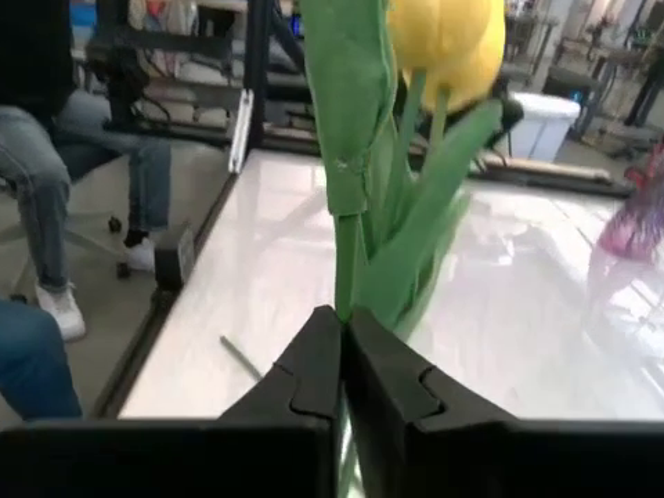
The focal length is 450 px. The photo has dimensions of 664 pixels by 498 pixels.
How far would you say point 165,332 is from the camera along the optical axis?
417 millimetres

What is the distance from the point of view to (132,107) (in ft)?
2.76

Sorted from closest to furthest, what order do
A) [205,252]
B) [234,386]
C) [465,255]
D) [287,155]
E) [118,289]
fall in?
[234,386] < [205,252] < [465,255] < [287,155] < [118,289]

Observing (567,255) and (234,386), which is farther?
(567,255)

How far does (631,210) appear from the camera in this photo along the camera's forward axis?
0.68 m

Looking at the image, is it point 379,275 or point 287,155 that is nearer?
point 379,275

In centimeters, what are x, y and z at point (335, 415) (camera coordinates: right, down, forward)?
(0.0, 2.3, 6.1)

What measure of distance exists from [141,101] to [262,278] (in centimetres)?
55.4

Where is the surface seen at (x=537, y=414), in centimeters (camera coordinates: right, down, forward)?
(17.8, 14.4, 39.8)

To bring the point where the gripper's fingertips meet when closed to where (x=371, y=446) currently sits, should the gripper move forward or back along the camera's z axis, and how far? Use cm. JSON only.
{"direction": "back", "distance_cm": 3.4}

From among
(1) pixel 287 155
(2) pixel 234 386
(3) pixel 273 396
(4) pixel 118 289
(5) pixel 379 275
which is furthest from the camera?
(4) pixel 118 289

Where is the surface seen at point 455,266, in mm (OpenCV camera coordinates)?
(159, 23, 592)

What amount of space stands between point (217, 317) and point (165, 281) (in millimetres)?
67

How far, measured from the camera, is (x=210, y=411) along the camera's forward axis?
1.149 feet

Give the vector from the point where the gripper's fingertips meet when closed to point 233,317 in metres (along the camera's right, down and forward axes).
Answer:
(-0.104, 0.051, 0.340)

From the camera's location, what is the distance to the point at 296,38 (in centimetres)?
76.6

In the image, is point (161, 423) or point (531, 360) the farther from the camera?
point (531, 360)

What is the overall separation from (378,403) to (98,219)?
2147 mm

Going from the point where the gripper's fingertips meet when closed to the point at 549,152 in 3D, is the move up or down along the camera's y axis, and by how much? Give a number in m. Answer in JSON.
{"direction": "up", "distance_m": 0.655}

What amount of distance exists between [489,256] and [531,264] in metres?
0.06

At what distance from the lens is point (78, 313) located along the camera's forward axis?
4.469 ft

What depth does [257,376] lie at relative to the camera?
0.39 metres

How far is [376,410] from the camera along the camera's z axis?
0.233 ft

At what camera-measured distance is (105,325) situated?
1.42m

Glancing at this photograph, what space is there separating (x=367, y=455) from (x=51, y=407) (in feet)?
3.08

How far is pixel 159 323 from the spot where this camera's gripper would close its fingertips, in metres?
0.36

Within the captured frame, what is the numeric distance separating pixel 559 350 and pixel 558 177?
52.6 centimetres
